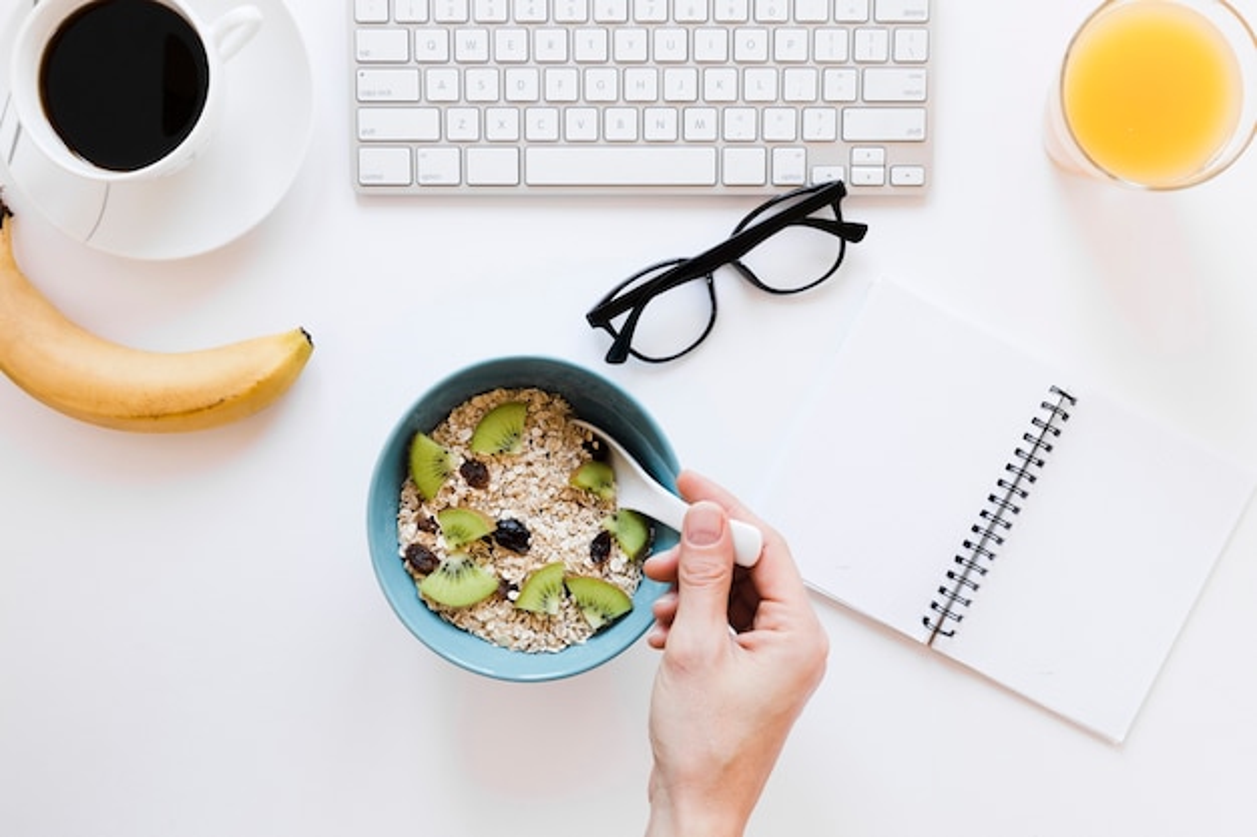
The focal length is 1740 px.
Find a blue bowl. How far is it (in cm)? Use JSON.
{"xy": [392, 478], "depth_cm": 80.5}
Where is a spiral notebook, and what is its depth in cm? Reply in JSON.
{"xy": [1002, 512], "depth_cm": 85.5}
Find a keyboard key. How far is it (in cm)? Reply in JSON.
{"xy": [619, 167], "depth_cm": 83.2}
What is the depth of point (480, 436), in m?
0.82
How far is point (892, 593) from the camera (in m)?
0.86
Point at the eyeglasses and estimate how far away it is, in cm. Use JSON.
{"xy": [751, 251], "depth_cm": 84.8}
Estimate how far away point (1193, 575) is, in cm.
85.9
